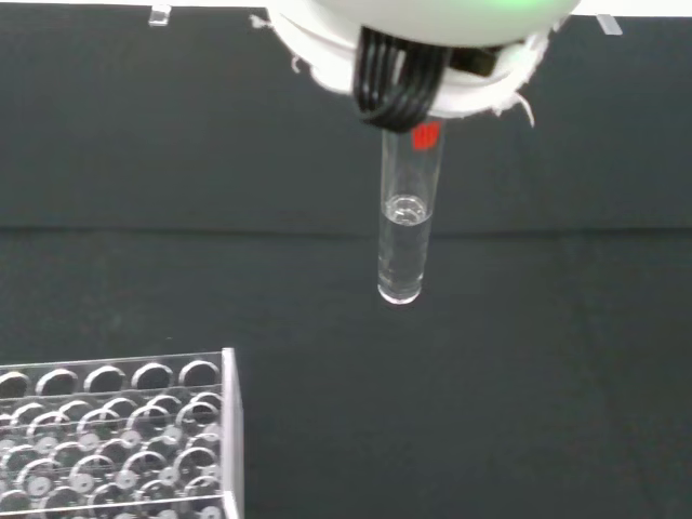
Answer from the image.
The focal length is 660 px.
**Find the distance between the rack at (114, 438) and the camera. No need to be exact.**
About 40 centimeters

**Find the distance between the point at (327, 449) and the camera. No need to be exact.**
About 41 centimeters

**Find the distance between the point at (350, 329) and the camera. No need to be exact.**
About 47 centimeters

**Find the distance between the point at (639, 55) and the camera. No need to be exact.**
About 73 centimeters

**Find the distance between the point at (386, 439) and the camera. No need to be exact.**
About 41 centimeters

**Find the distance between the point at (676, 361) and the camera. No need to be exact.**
About 47 centimeters

